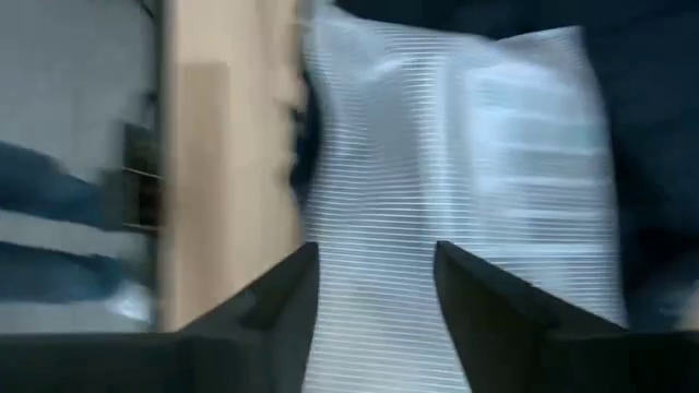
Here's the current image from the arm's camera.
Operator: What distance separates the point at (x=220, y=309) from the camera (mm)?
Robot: Roughly 64 millimetres.
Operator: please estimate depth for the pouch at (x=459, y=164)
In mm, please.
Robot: Roughly 213 millimetres.
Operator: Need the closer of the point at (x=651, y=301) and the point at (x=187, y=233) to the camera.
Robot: The point at (x=651, y=301).
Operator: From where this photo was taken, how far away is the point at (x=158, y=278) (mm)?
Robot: Roughly 298 millimetres.
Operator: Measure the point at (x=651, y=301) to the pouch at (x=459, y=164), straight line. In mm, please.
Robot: Roughly 164 millimetres.
